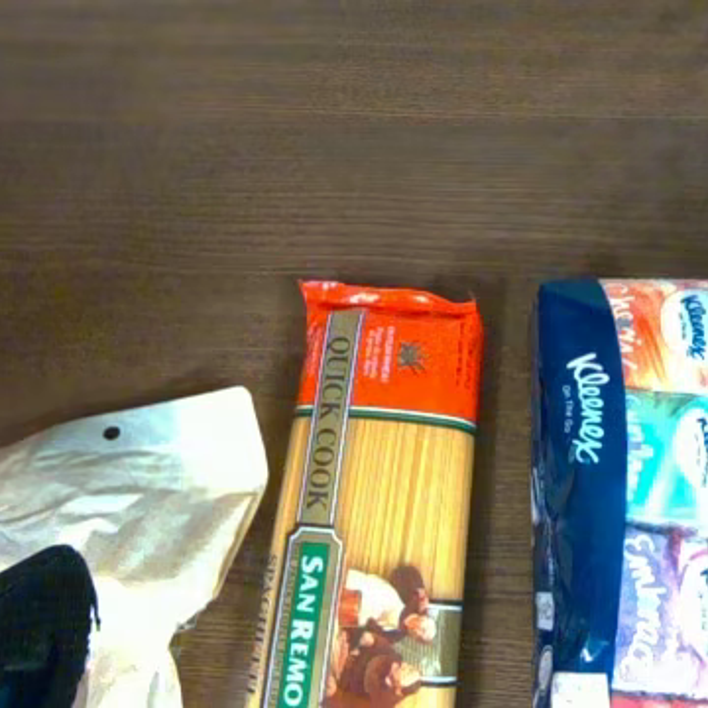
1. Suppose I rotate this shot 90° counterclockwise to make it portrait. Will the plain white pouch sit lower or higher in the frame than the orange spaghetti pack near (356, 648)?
lower
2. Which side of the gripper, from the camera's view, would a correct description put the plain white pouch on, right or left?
left
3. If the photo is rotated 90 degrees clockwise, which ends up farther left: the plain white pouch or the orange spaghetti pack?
the orange spaghetti pack
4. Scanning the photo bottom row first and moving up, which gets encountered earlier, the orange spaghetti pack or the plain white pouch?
the orange spaghetti pack
